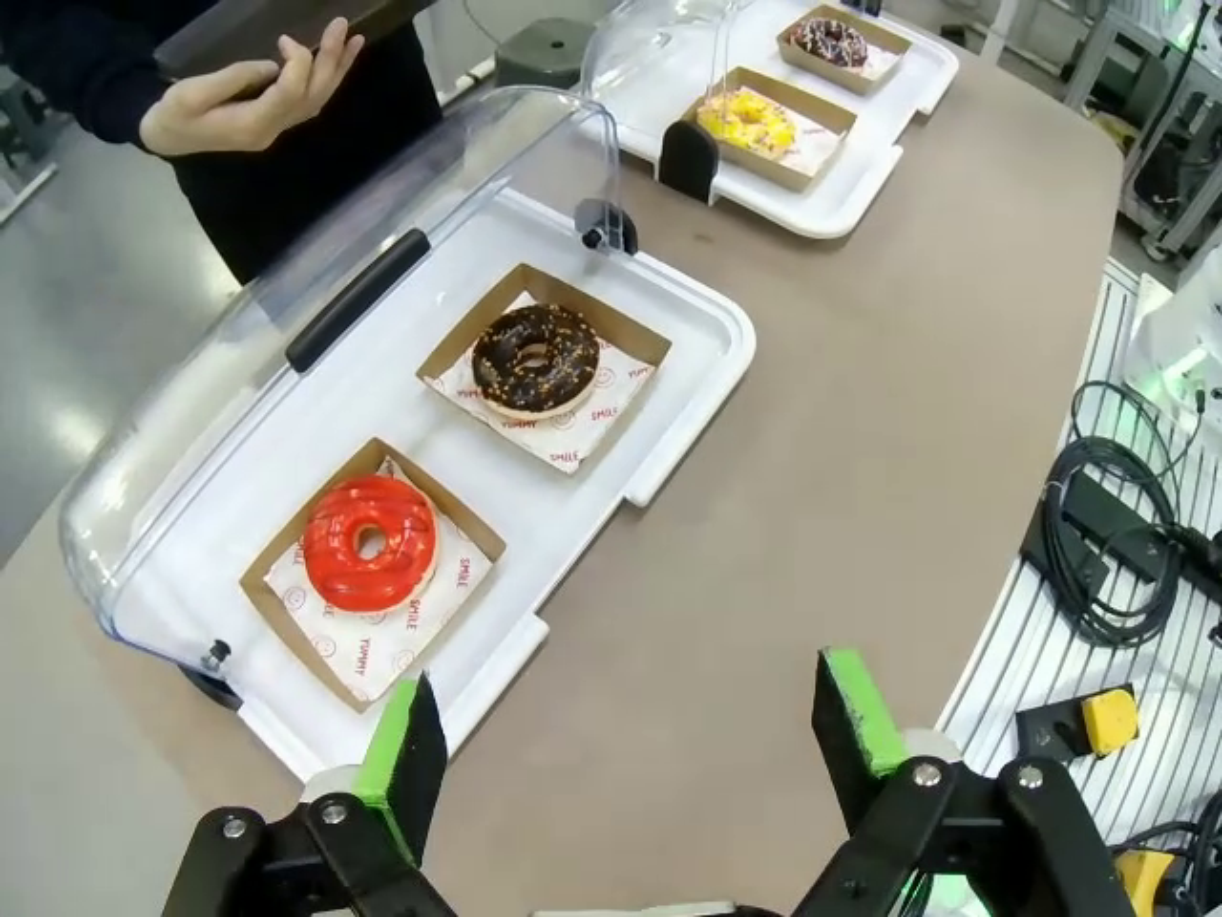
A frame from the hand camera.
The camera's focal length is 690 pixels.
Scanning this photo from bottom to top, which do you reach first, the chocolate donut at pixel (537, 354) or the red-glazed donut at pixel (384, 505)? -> the red-glazed donut
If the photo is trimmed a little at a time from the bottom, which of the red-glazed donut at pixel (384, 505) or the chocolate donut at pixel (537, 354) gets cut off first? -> the red-glazed donut
